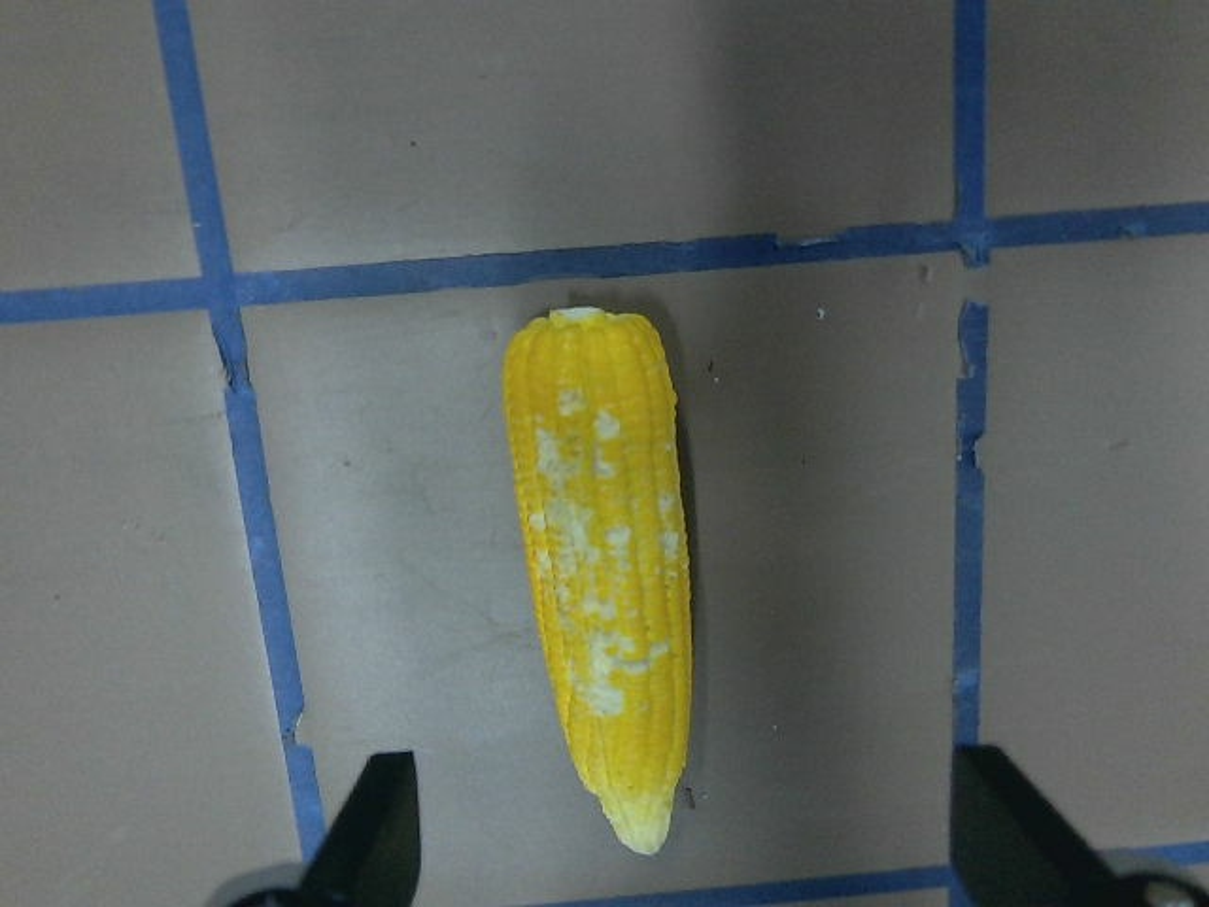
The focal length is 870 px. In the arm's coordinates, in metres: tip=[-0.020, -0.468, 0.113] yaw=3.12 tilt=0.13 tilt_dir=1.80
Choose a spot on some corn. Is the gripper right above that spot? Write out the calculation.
Corn: pixel (595, 569)
Going straight down, the gripper lands at: (642, 584)
Offset right in the image ≈ -0.014 m
Offset up in the image ≈ 0.006 m
Image right, in the arm's axes = (cos(yaw), sin(yaw)) = (cos(3.12), sin(3.12)) = (-1.000, 0.022)
Image up, in the arm's axes = (-sin(yaw), cos(yaw)) = (-0.022, -1.000)
Move = offset right × image right + offset up × image up = -0.014 × (-1.000, 0.022) + 0.006 × (-0.022, -1.000) = (0.014, -0.006) m
New position = tip + move = (-0.020, -0.468) + (0.014, -0.006) = (-0.006, -0.474) m
Length of the move = √(0.014² + (-0.006)²) = 0.015 m
Lined up (within 0.02 m)? 0.015 < 0.02, so yes
